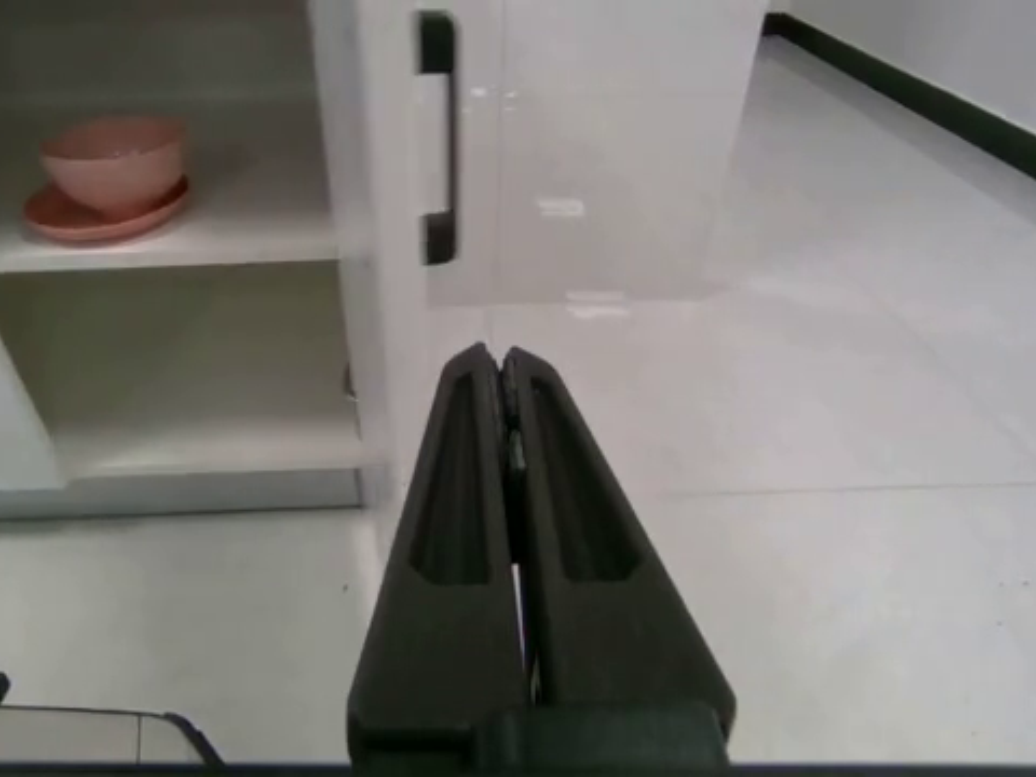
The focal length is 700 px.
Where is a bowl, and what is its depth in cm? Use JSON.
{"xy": [100, 169], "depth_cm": 67.3}
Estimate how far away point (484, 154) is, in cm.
121.3
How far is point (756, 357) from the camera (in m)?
1.136
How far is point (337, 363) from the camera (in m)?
0.950
